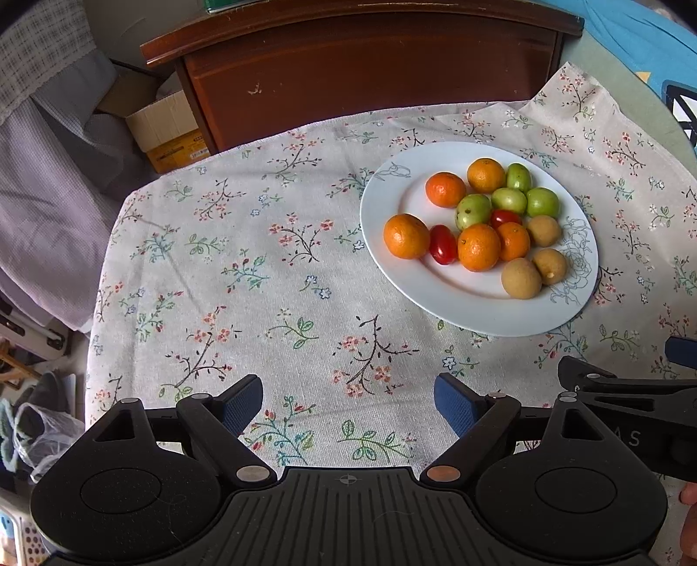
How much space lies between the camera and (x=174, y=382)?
8.09 inches

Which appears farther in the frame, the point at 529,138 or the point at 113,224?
the point at 113,224

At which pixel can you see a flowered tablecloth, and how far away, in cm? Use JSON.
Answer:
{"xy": [270, 270], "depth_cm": 24.6}

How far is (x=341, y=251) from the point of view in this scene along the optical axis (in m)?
0.25

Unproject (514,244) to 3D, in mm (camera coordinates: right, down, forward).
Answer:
(119, -40, 210)

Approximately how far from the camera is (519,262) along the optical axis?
199 mm

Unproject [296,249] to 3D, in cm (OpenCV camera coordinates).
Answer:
(-4.2, -4.1, 25.5)

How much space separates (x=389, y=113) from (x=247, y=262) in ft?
0.77

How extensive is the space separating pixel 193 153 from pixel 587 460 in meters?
0.57

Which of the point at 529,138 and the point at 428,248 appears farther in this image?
the point at 529,138

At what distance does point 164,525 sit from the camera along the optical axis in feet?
0.13

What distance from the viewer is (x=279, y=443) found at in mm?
181

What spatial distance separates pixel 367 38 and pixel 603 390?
1.131 feet

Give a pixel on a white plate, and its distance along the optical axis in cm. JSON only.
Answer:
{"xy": [458, 301], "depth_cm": 20.9}

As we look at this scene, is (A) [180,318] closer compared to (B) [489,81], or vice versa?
(A) [180,318]

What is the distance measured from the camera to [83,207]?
35.1 cm

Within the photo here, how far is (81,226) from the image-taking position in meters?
0.37

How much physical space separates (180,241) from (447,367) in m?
0.25

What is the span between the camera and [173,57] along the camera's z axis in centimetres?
20.9

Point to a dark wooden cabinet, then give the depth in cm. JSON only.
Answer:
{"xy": [370, 74], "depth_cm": 28.7}
